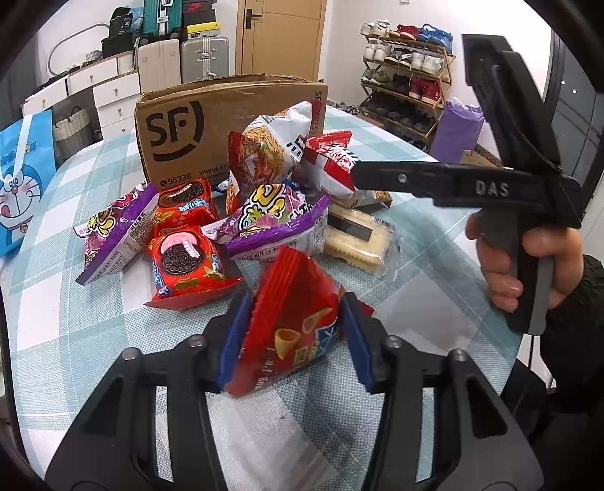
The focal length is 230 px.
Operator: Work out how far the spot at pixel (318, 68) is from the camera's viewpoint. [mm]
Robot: 2434 mm
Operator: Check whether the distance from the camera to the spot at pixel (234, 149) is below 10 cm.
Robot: no
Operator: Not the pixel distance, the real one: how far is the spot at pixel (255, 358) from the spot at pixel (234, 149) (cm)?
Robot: 12.2 cm
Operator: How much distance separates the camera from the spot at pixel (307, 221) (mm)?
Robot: 132 mm
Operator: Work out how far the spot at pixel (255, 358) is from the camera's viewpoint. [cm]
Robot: 9.5 cm
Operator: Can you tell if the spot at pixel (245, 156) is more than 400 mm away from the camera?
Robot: no
